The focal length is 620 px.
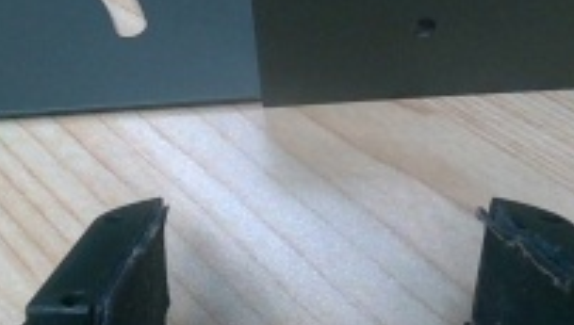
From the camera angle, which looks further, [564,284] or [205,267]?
[205,267]

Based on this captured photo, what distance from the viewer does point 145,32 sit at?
0.154 meters

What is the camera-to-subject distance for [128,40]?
0.498 feet

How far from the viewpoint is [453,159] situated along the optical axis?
129mm

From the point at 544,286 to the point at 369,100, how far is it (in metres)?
0.073

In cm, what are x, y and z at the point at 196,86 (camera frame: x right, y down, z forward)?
(-2.1, -1.7, 14.2)

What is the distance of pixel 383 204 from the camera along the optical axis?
0.123m

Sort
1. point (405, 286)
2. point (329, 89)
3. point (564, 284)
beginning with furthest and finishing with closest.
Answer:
point (329, 89) → point (405, 286) → point (564, 284)

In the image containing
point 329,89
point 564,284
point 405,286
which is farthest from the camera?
point 329,89

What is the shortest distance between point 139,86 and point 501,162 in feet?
0.267

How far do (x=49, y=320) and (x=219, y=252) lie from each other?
56 mm

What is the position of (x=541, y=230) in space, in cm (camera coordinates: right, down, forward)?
(3.2, 0.9, 7.8)

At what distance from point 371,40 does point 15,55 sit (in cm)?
8.7

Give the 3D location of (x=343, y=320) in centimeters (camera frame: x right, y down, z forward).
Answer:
(1.0, 2.9, 10.9)

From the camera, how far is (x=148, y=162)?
131 mm

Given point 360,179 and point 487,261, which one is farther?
point 360,179

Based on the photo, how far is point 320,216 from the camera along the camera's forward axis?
0.401 ft

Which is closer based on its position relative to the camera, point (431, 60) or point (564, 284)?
point (564, 284)

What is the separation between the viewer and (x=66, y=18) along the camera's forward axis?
0.517 ft

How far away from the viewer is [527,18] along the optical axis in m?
0.122

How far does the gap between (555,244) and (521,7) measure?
61mm

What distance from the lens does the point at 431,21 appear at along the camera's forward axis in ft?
0.398
